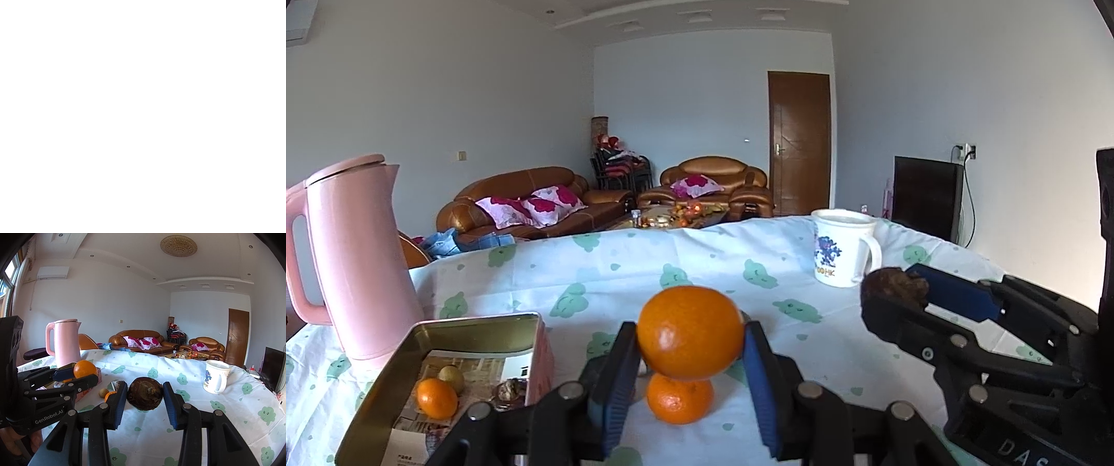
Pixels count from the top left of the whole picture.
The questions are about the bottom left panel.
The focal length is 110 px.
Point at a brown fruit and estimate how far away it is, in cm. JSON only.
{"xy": [145, 393], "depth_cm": 10.7}
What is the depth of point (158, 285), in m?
3.759
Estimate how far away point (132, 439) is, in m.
0.156
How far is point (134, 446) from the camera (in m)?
0.140
